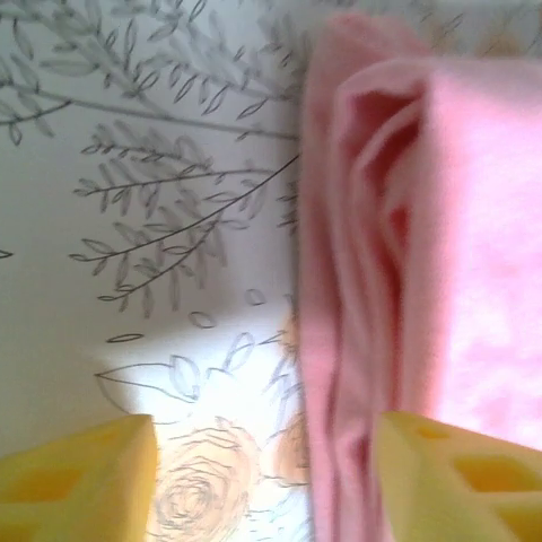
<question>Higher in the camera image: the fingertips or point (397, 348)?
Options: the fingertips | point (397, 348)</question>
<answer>point (397, 348)</answer>
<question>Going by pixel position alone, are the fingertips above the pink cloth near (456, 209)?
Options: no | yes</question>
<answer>no</answer>
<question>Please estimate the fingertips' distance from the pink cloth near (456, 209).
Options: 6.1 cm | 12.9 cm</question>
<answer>6.1 cm</answer>
